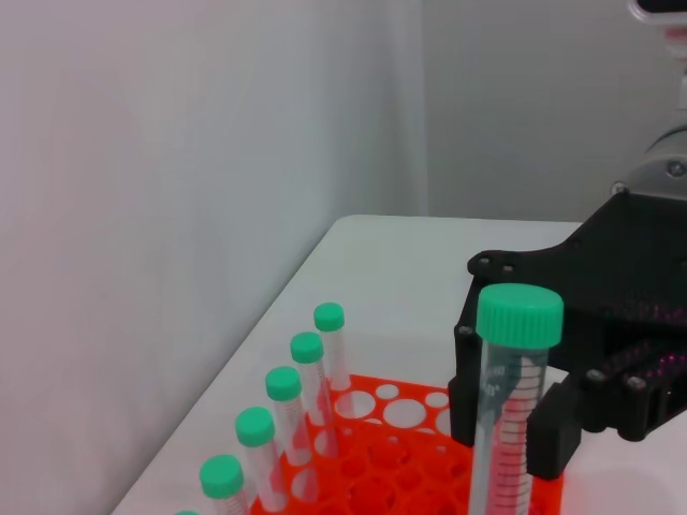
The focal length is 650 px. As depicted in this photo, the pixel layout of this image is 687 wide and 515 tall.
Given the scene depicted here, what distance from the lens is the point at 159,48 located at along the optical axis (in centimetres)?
49.6

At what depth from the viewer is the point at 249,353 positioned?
598mm

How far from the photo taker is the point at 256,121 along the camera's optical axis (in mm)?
638

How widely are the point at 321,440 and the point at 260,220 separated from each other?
278 millimetres

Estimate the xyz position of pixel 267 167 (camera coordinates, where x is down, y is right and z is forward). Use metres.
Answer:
(-0.095, -0.070, 0.668)

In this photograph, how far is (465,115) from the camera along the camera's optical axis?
46.22 inches

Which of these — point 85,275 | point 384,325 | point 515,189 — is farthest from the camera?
point 515,189

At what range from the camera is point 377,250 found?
0.73m

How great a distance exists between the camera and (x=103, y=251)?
0.46 metres

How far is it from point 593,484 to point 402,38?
0.79 meters

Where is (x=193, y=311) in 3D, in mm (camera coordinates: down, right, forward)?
(44, -123, 566)

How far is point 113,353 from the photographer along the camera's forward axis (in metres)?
0.48

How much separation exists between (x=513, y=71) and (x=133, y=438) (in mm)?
877

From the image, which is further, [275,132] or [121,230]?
[275,132]

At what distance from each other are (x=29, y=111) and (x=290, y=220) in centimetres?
36.2

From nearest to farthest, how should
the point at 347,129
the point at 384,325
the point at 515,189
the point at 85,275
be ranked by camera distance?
the point at 85,275 < the point at 384,325 < the point at 347,129 < the point at 515,189

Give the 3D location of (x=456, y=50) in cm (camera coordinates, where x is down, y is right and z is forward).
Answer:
(-35.7, 20.5, 112.0)

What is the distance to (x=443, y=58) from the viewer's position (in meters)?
1.13

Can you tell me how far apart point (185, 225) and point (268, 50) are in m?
0.21

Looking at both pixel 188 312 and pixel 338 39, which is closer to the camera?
pixel 188 312

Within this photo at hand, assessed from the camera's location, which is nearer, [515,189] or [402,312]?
[402,312]

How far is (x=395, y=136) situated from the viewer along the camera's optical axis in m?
1.06

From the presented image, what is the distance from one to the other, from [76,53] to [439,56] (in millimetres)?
822
